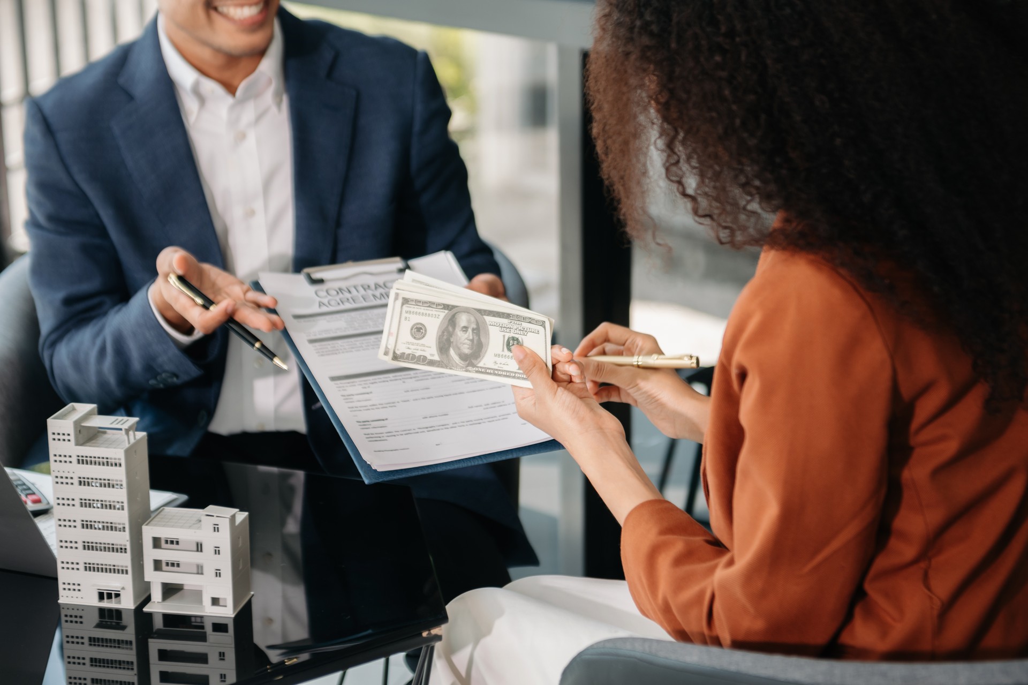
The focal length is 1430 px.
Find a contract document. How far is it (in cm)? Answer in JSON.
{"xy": [385, 389], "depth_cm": 140.1}
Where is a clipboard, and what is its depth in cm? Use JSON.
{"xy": [336, 421], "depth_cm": 132.9}
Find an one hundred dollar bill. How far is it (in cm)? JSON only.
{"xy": [462, 335], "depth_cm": 133.3}
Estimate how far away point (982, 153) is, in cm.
101.9
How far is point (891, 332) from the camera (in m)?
1.011
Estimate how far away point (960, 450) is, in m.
1.039
